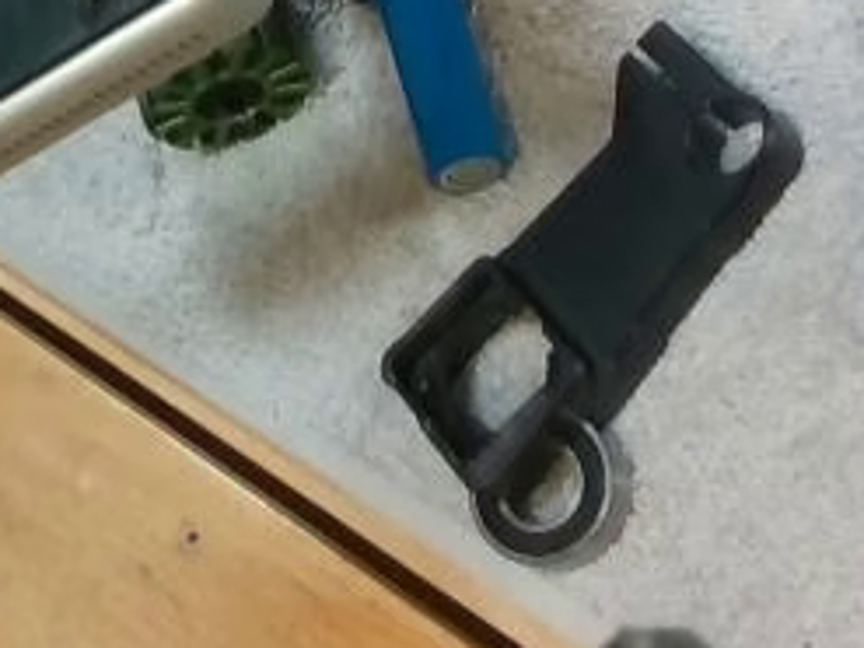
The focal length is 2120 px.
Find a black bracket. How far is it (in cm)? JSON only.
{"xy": [617, 260], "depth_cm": 41.4}
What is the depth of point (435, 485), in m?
0.440
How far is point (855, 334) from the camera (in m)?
0.394
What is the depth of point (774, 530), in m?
0.393
